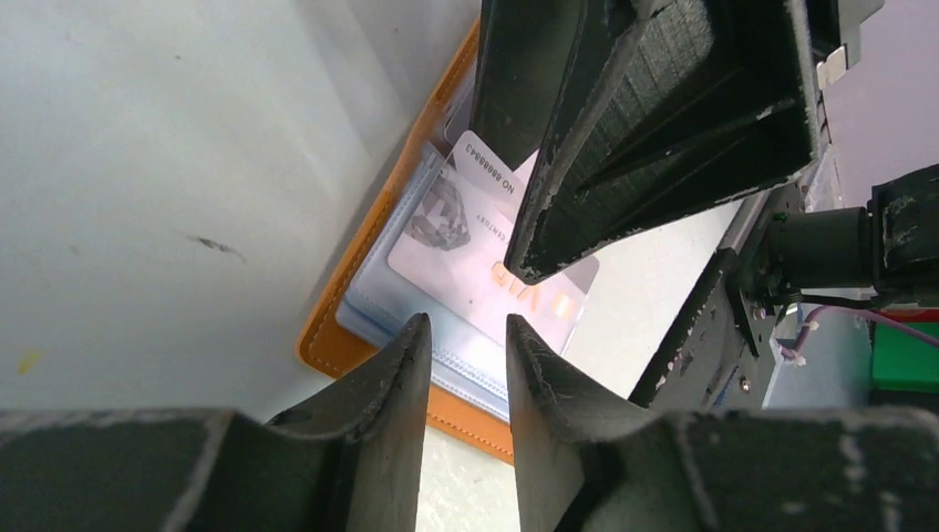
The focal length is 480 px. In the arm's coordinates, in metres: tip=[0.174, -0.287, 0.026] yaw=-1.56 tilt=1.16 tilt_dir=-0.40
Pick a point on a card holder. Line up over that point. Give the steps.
Card holder: pixel (333, 349)
Where the gripper would land: (440, 324)
Gap right in the image: about -0.035 m
Gap up in the image: about -0.008 m
Image right, in the arm's axes = (cos(yaw), sin(yaw)) = (cos(-1.56), sin(-1.56)) = (0.011, -1.000)
Image up, in the arm's axes = (-sin(yaw), cos(yaw)) = (1.000, 0.011)
Move = gap right * image right + gap up * image up = -0.035 * (0.011, -1.000) + (-0.008) * (1.000, 0.011) = (-0.008, 0.035) m
New position = tip + move = (0.174, -0.287) + (-0.008, 0.035) = (0.166, -0.252) m
Length of the move = sqrt((-0.008)^2 + 0.035^2) = 0.036 m
Lined up before moving (within 0.02 m)? 0.036 >= 0.02, so no
